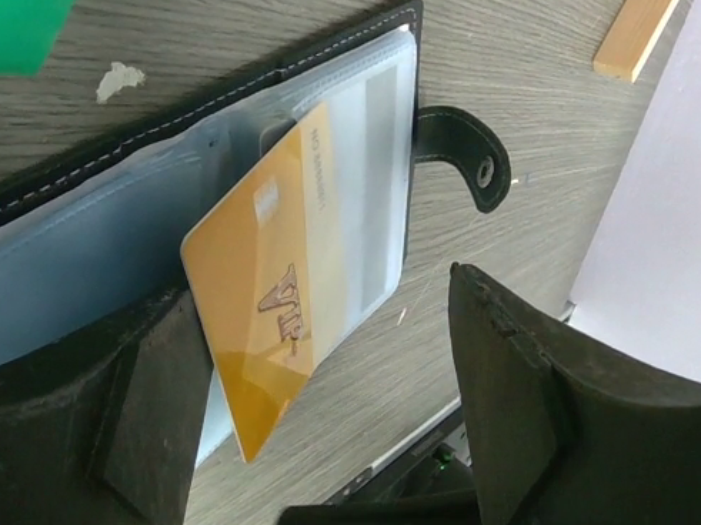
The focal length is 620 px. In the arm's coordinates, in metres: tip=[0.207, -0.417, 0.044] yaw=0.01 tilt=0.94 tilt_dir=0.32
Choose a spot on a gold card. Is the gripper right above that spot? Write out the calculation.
Gold card: at (263, 250)
Going straight down, the gripper lands at: (299, 250)
Gap right in the picture ~ -0.013 m
Gap up in the picture ~ 0.009 m
Picture right, in the arm's axes = (cos(yaw), sin(yaw)) = (cos(0.01), sin(0.01)) = (1.000, 0.010)
Picture up, in the arm's axes = (-sin(yaw), cos(yaw)) = (-0.010, 1.000)
Move = gap right * picture right + gap up * picture up = -0.013 * (1.000, 0.010) + 0.009 * (-0.010, 1.000) = (-0.013, 0.009) m
New position = tip + move = (0.207, -0.417) + (-0.013, 0.009) = (0.194, -0.408) m
Length of the move = sqrt((-0.013)**2 + 0.009**2) = 0.016 m
Lined up (within 0.02 m)? 0.016 < 0.02, so yes
